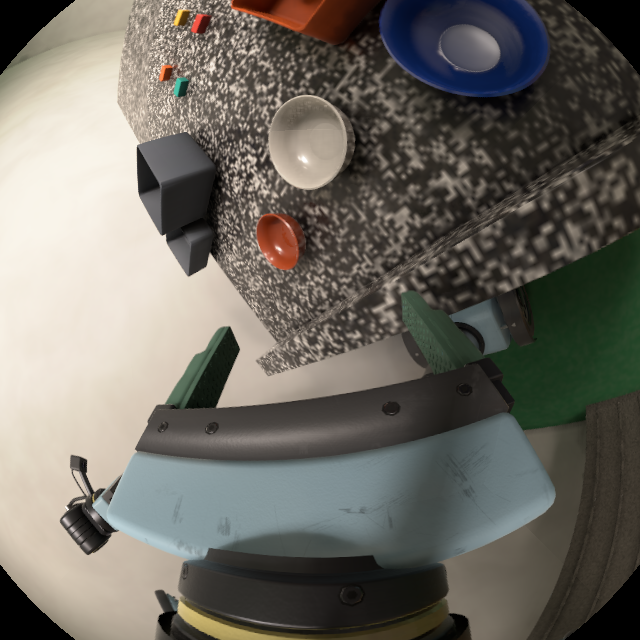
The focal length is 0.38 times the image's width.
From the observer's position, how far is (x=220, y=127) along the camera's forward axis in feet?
0.790

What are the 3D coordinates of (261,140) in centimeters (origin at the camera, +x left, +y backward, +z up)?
(6.7, -22.1, 20.7)

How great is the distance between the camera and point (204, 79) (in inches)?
7.70

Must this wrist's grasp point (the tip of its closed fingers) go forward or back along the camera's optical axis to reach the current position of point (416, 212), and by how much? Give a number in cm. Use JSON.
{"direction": "forward", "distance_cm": 2.3}

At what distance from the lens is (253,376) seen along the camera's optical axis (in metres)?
0.751

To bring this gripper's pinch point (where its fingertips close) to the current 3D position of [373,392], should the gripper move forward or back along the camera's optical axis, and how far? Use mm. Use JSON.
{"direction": "back", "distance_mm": 90}

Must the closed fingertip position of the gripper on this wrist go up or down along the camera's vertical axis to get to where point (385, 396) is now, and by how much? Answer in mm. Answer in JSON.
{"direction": "down", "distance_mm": 18}

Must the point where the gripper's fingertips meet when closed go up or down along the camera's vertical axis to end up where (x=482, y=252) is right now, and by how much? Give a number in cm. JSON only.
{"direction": "up", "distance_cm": 3.9}

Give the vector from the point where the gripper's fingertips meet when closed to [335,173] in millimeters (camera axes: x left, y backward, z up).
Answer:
(-15, -8, 113)

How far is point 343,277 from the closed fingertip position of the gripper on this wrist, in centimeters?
13.1

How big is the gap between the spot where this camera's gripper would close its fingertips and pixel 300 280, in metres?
0.180

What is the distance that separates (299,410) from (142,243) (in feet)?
3.004

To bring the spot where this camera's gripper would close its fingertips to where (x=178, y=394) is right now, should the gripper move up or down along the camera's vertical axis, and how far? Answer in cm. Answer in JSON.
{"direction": "down", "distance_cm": 3.3}

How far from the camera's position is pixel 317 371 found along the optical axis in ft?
2.866

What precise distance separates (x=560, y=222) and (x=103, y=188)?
124.4 cm

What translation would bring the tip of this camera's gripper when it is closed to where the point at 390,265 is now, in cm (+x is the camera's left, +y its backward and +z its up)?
(-7.0, -6.9, 5.4)

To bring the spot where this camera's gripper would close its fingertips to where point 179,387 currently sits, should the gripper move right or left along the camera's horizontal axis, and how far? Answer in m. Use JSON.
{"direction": "left", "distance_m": 0.066}

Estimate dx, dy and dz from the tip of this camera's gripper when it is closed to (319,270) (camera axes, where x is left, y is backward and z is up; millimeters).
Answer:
(-2, -136, 61)

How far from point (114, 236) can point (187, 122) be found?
617 millimetres

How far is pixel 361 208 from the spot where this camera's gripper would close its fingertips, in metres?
0.124
